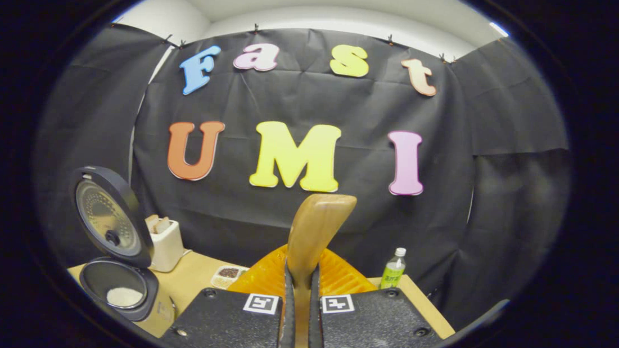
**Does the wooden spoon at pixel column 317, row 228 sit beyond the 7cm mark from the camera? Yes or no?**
Yes

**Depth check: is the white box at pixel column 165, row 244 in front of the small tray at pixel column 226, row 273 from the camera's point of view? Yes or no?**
Yes

